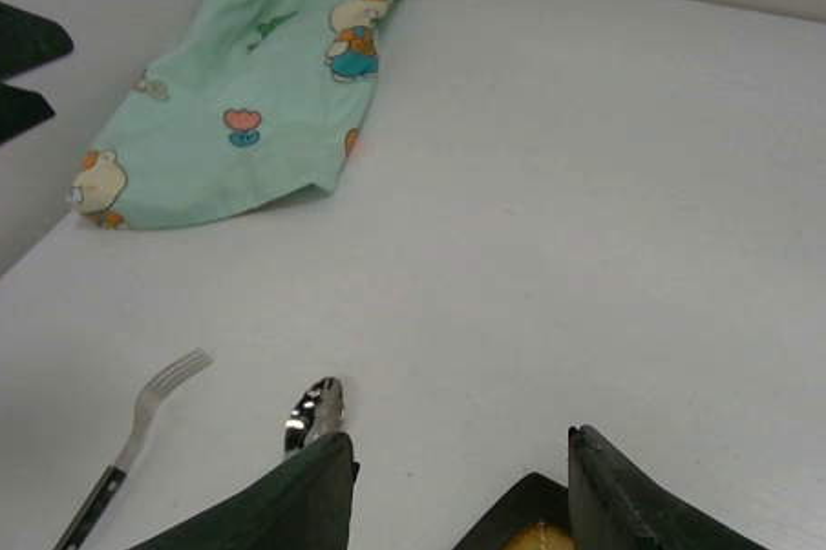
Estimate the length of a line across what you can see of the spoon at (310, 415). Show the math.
True size ≈ 4.3 cm
Edge pixels: (285, 429), (343, 397)
Size in pixels = √((343 - 285)² + (429 - 397)²) = 66 px
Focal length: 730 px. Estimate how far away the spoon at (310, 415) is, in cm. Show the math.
Distance = focal length × true size / size in pixels = 730 × 4.3 / 66 = 47.6 cm
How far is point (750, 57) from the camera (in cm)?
56.9
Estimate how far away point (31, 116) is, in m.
0.350
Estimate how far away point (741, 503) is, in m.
0.393
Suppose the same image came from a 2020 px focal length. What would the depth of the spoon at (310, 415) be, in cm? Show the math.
Distance = focal length × true size / size in pixels = 2020 × 4.3 / 66 = 131.6 cm
